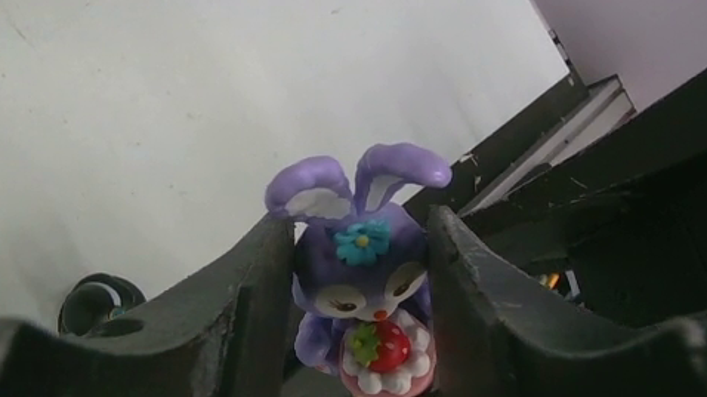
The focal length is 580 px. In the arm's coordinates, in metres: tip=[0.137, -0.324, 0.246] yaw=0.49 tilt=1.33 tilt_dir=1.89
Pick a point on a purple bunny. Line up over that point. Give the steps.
Purple bunny: at (360, 248)
Spot straight below the gripper: (360, 221)
Offset right in the image ≈ -0.007 m
Offset up in the image ≈ -0.010 m
Image right, in the arm's axes = (cos(yaw), sin(yaw)) = (cos(0.49), sin(0.49)) = (0.882, 0.471)
Image up, in the arm's axes = (-sin(yaw), cos(yaw)) = (-0.471, 0.882)
Move = offset right * image right + offset up * image up = -0.007 * (0.882, 0.471) + (-0.010) * (-0.471, 0.882) = (-0.001, -0.012) m
Target = tip + move = (0.137, -0.324) + (-0.001, -0.012) = (0.136, -0.336) m
Length of the move = sqrt((-0.001)^2 + (-0.012)^2) = 0.012 m
Lined up before the move (within 0.02 m)? 0.012 < 0.02, so yes
